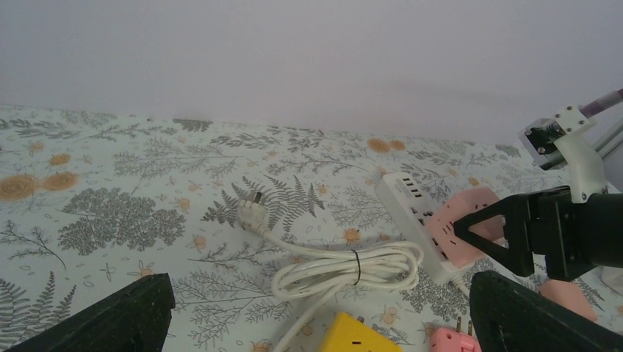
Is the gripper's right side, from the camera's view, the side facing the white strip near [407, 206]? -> yes
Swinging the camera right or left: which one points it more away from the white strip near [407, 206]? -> left
